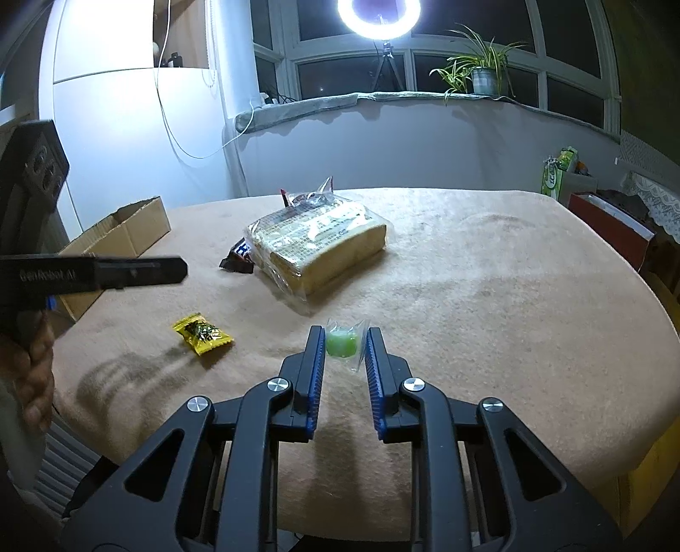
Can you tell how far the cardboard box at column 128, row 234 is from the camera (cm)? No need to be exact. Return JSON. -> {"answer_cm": 28}
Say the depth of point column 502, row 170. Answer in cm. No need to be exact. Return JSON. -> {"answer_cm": 70}
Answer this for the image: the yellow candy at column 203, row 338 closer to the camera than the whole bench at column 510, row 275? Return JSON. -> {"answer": true}
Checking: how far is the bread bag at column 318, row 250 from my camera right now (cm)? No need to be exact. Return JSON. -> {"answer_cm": 20}
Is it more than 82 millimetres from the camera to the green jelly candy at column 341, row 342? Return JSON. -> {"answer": true}
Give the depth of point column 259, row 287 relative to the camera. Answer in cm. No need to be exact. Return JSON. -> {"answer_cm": 22}
